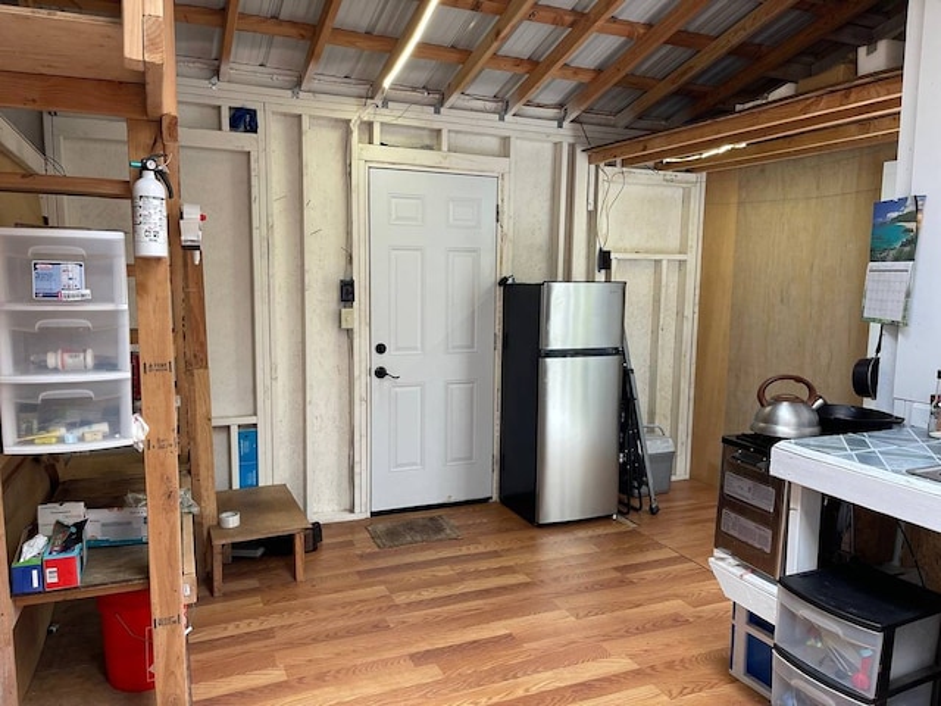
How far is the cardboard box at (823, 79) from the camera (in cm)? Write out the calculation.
Endpoints: (796, 89), (856, 68)
Actual size ≈ 31.6 cm
Size in the image = sqrt((856 - 796)^2 + (89 - 68)^2) = 64 px
Focal length ≈ 670 px
Distance from the camera = focal length * actual size / size in the image = 670 * 31.6 / 64 = 330.8 cm
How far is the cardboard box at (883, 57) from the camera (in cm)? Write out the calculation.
Endpoints: (856, 62), (904, 51)
Actual size ≈ 22.3 cm
Size in the image = sqrt((904 - 856)^2 + (62 - 51)^2) = 49 px
Distance from the camera = focal length * actual size / size in the image = 670 * 22.3 / 49 = 304.9 cm
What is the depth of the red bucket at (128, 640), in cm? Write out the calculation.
Endpoints: (122, 592), (134, 692)
Actual size ≈ 36.6 cm
Size in the image = sqrt((134 - 122)^2 + (692 - 592)^2) = 101 px
Distance from the camera = focal length * actual size / size in the image = 670 * 36.6 / 101 = 242.8 cm
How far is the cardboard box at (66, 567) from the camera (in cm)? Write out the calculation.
Endpoints: (76, 544), (76, 587)
Actual size ≈ 13.0 cm
Size in the image = 587 - 544 = 43 px
Distance from the camera = focal length * actual size / size in the image = 670 * 13.0 / 43 = 202.6 cm
